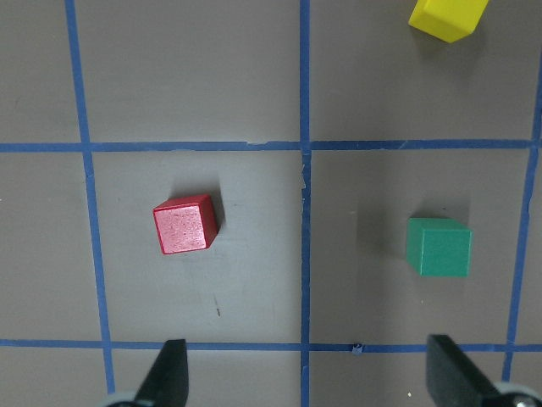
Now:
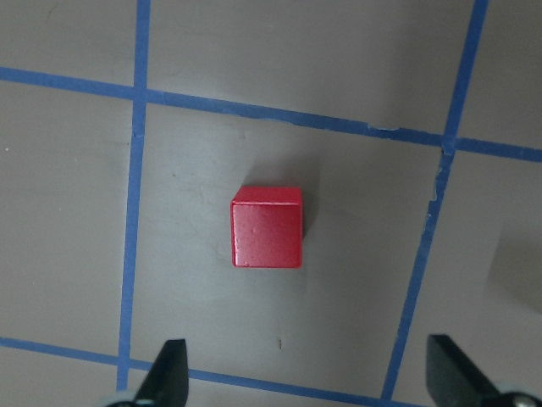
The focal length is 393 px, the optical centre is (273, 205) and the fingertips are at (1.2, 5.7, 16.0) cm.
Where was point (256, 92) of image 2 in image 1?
[165, 133]
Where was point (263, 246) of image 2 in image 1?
[181, 236]
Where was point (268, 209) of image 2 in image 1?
[179, 210]
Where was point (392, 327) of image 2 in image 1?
[297, 286]
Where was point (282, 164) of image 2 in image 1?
[193, 179]
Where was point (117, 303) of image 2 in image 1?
[94, 300]
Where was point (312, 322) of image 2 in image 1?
[238, 291]
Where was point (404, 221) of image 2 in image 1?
[287, 206]
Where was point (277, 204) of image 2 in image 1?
[184, 205]
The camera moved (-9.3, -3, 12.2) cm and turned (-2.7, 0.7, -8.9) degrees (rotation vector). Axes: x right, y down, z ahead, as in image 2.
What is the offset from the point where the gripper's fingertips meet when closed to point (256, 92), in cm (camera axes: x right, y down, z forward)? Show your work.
In image 1: (165, 133)
Lens distortion: small
Corrected for the turn = (165, 133) rotated by (2.7, -0.7, 8.9) degrees = (173, 97)
Shift in x = 173 - 256 = -83 px
Pixels from centre = 173 - 273 = -100 px
Depth = (focal length * move right - pixels from centre * move ahead) / shift = (393 * (-9.3) - (-100) * 12.2) / (-83) = (-3654.9 - (-1220)) / (-83) = -2434.9 / (-83) = 29.3 cm
Right of the camera = (x - centre x) * depth / focal length = (256 - 273) * 29.3 / 393 = -1.3 cm
Down from the camera = (y - centre y) * depth / focal length = (92 - 205) * 29.3 / 393 = -8.4 cm
Offset = (right, down, depth) - fingertips = (-1.3, -8.4, 29.3) - (1.2, 5.7, 16.0) = (-2.5, -14.1, 13.3) cm
Is that point where the fingertips would close? no
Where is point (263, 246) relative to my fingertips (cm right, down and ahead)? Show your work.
In image 1: (181, 236)
Lens distortion: small
Corrected for the turn = (181, 236) rotated by (2.7, -0.7, 8.9) degrees = (174, 203)
Shift in x = 174 - 263 = -89 px
Pixels from centre = 174 - 273 = -99 px
Depth = (focal length * move right - pixels from centre * move ahead) / shift = (393 * (-9.3) - (-99) * 12.2) / (-89) = (-3654.9 - (-1207.8)) / (-89) = -2447.1 / (-89) = 27.5 cm
Right of the camera = (x - centre x) * depth / focal length = (263 - 273) * 27.5 / 393 = -0.7 cm
Down from the camera = (y - centre y) * depth / focal length = (246 - 205) * 27.5 / 393 = 2.9 cm
Offset = (right, down, depth) - fingertips = (-0.7, 2.9, 27.5) - (1.2, 5.7, 16.0) = (-1.9, -2.8, 11.5) cm
Is that point where the fingertips would close? no
